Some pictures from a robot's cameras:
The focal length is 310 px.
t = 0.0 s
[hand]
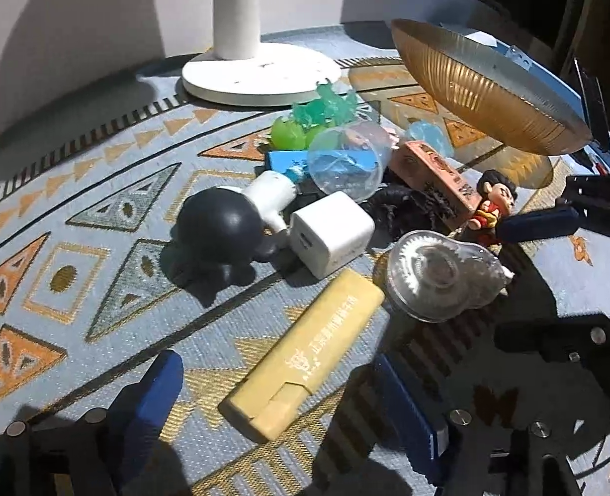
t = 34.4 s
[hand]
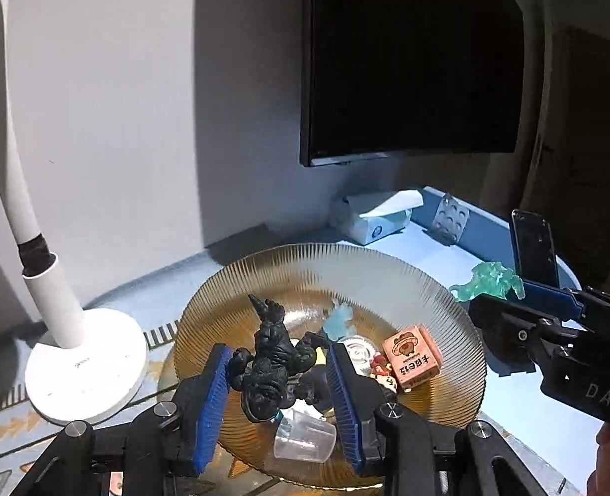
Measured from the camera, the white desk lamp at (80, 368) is 229 millimetres away.
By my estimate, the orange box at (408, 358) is 264 millimetres from the camera.
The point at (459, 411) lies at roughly 195 millimetres from the camera.
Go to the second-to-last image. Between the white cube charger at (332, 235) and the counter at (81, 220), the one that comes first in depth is the white cube charger.
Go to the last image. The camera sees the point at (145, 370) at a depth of 252 millimetres.
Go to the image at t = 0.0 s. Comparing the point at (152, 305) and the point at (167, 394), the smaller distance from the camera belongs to the point at (167, 394).
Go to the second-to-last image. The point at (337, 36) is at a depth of 385 millimetres.
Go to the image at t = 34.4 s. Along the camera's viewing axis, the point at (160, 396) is 239 millimetres out.
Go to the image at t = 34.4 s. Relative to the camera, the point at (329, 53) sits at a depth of 276 millimetres.
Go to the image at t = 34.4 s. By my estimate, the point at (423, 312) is 310 millimetres from the camera.
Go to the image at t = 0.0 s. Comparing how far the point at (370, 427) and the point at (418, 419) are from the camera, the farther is the point at (370, 427).
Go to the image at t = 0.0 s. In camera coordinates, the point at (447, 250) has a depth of 147 millimetres.
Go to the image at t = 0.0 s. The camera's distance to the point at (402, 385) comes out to 88 millimetres.
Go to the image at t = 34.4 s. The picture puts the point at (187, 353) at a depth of 220 millimetres.
